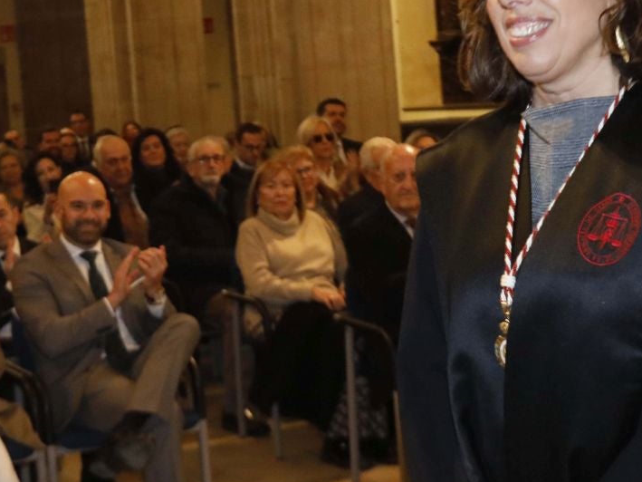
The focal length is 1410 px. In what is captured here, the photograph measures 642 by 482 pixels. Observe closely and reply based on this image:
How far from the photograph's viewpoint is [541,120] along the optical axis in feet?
6.46

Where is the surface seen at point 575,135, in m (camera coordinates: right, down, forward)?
(0.33, -0.14, 1.93)

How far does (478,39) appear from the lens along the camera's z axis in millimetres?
2063

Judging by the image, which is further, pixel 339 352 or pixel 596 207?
pixel 339 352

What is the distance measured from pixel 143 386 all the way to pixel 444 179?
284cm

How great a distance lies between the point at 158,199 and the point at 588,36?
5.18 meters

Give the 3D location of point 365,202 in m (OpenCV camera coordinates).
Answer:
(0.18, -0.16, 5.91)

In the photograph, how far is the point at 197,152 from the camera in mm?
7327

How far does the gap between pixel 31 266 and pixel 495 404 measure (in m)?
3.27

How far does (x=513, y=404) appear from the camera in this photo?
1871 millimetres

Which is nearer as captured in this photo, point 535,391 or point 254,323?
point 535,391

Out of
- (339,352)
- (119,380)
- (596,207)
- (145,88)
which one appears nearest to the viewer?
(596,207)

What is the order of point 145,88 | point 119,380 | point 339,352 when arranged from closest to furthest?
point 119,380, point 339,352, point 145,88

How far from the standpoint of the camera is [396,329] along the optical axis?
5578 millimetres

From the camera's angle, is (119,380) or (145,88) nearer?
(119,380)

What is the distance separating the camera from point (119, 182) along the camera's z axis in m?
7.79

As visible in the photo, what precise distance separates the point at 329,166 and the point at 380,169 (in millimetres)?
2269

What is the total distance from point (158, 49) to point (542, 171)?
12828 mm

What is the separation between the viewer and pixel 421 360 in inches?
79.5

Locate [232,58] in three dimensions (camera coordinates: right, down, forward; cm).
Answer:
(-146, -301, 2322)

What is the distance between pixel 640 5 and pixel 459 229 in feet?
1.23

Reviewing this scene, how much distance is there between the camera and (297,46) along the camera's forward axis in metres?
11.1

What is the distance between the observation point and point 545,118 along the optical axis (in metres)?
1.97
